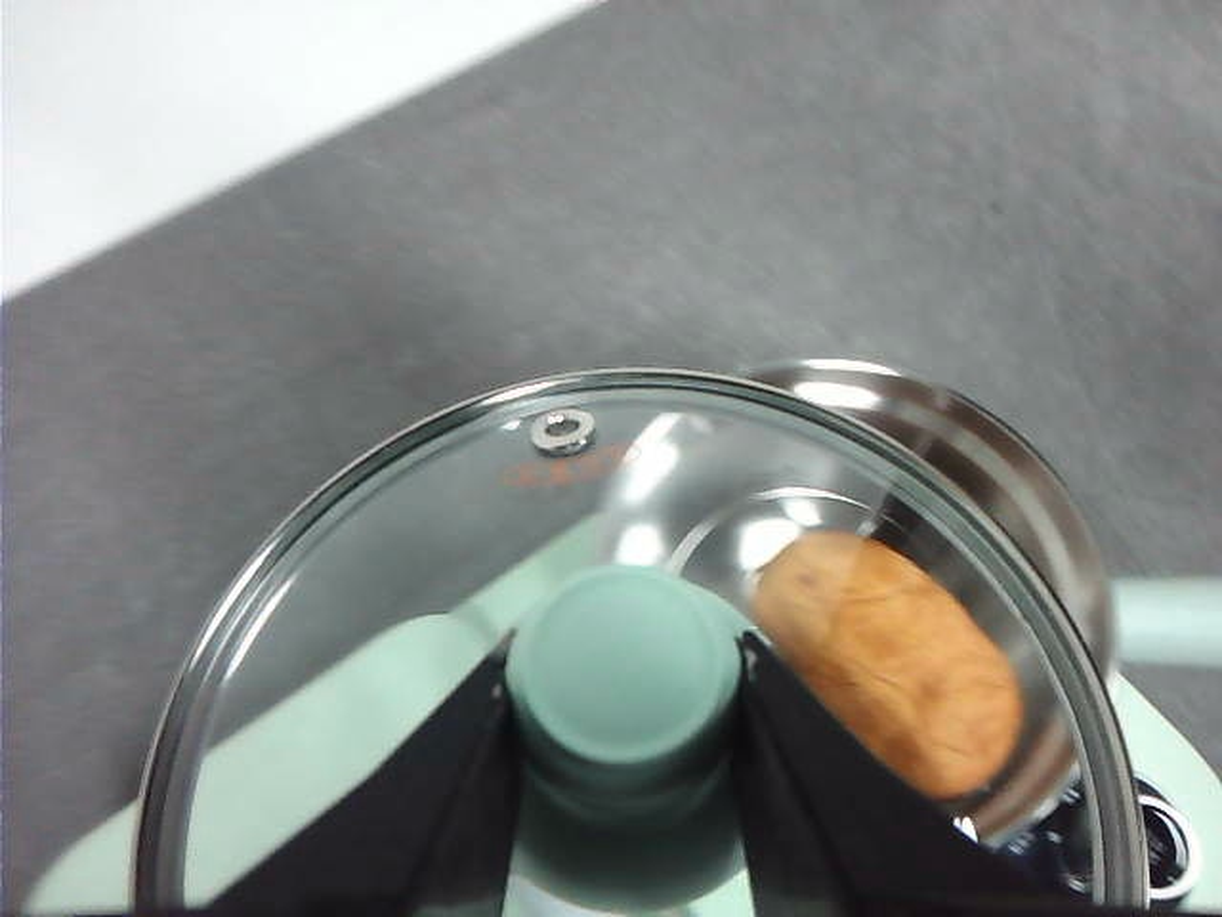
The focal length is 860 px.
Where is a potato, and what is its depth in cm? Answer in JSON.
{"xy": [892, 660], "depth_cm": 16.3}
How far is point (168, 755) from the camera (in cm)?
14.7
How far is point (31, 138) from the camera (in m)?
0.42
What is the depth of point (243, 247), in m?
0.49
